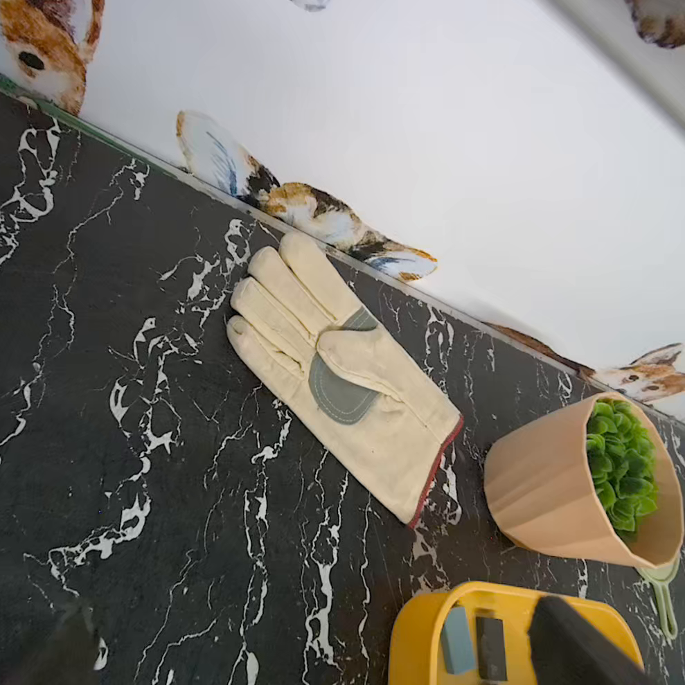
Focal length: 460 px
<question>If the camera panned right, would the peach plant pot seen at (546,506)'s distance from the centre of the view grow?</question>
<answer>No</answer>
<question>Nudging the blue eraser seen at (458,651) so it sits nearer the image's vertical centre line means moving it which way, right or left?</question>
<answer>Left</answer>
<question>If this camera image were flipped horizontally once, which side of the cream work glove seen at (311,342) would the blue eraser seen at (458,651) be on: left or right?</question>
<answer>Left</answer>
